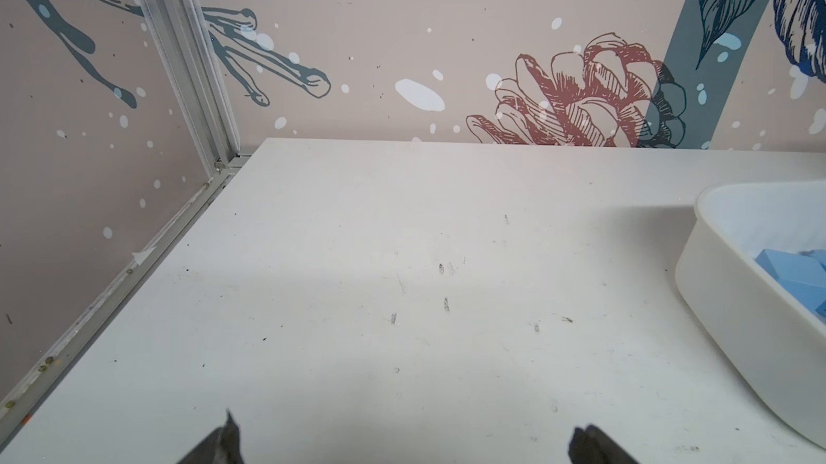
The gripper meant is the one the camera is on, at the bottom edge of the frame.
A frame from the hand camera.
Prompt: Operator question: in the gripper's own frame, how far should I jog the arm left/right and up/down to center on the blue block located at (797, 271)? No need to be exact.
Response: right: 26 cm, then down: 3 cm

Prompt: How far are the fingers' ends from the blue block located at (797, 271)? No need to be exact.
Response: 29 cm

